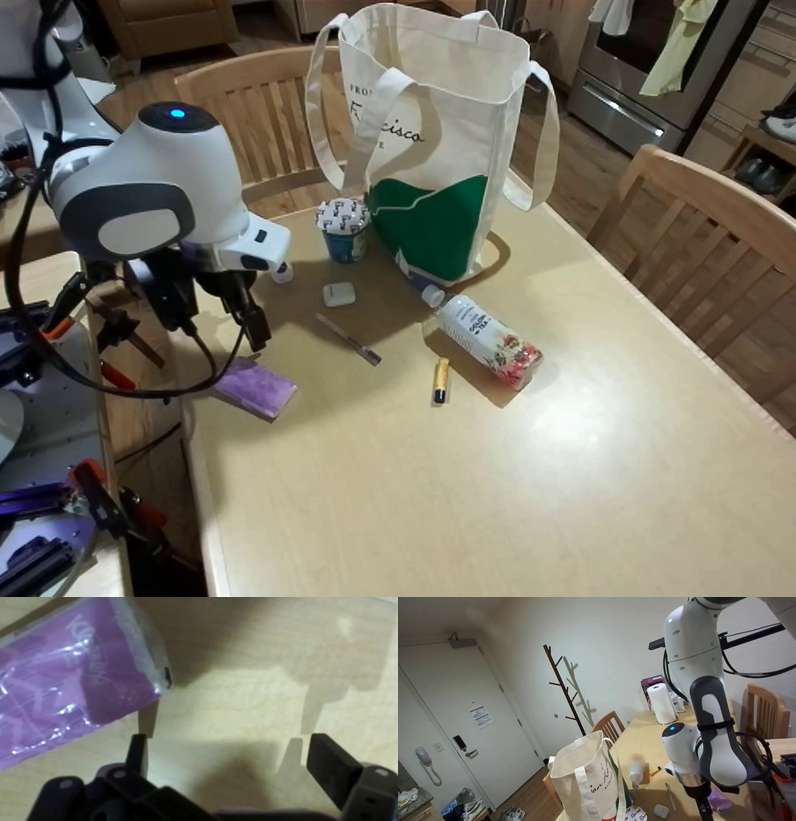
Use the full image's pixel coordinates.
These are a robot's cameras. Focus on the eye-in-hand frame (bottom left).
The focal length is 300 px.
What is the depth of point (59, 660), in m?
0.138
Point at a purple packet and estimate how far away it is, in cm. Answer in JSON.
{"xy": [45, 686], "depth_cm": 14.1}
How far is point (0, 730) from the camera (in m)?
0.142
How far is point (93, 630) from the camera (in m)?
0.136
